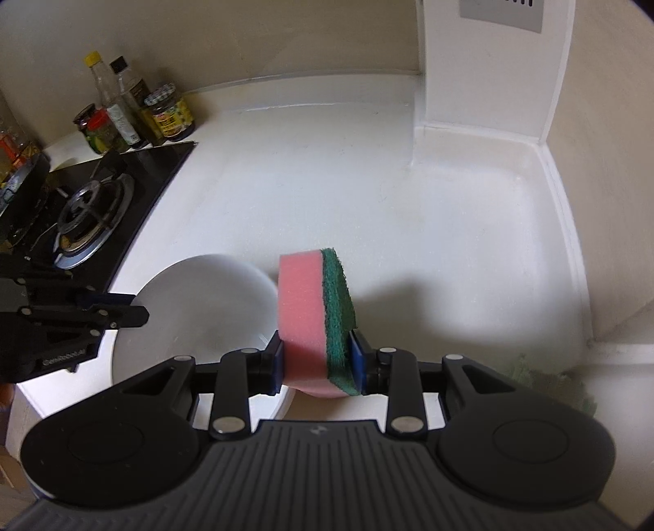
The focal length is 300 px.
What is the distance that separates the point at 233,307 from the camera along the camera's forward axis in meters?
0.258

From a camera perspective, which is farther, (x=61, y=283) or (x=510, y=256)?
(x=510, y=256)

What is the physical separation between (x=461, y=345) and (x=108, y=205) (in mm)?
531

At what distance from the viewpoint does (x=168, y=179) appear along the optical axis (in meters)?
0.435

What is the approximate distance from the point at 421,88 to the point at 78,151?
897 mm

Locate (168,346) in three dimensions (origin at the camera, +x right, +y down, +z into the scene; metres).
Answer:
(-0.132, 0.073, 0.243)

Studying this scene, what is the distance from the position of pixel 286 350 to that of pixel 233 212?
27.4 centimetres

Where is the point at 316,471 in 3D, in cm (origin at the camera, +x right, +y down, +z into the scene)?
(0.0, 3.6, 4.4)

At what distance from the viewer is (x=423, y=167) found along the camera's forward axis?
1.133ft

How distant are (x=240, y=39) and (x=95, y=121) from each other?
1.233 ft

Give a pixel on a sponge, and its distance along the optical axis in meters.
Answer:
(315,315), 0.133 meters

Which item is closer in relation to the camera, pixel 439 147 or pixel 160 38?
pixel 439 147

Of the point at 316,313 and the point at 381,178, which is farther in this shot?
the point at 381,178

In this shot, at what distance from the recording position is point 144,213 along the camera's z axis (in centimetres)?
40.0

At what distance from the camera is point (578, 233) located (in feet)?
0.631

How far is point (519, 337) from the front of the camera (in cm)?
22.2

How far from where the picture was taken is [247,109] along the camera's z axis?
502mm

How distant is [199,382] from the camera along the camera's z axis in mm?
85

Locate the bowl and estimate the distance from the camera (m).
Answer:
(204, 302), 0.256 m
